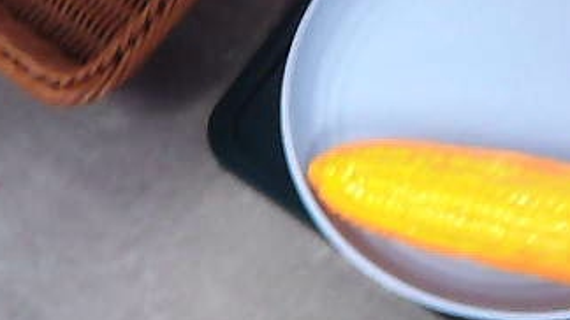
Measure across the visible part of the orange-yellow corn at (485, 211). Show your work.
Real span ≈ 4.4 cm
Opposite edges: (476, 259), (498, 151)
Span in the image = √((498 − 476)² + (259 − 151)²) = 110 px
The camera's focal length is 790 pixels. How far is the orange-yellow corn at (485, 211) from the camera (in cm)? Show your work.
Distance = focal length × real span ÷ span in the image = 790 × 4.4 ÷ 110 = 31.6 cm
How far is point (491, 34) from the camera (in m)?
0.369
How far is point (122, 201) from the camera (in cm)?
40.0
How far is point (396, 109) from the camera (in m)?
0.371
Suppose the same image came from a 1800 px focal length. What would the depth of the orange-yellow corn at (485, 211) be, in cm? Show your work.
Distance = focal length × real span ÷ span in the image = 1800 × 4.4 ÷ 110 = 72.0 cm
